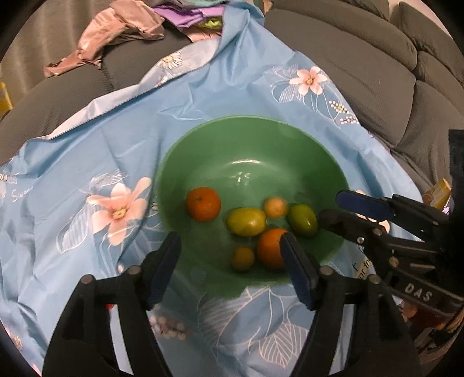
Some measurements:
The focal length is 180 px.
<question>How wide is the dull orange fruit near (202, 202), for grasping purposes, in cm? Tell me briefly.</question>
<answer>About 3.9 centimetres.</answer>
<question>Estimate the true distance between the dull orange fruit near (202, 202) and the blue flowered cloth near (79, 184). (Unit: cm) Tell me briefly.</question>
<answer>About 24.8 centimetres.</answer>
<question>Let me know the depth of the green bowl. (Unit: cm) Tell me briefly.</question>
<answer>The camera is 26.1 centimetres from the green bowl.</answer>
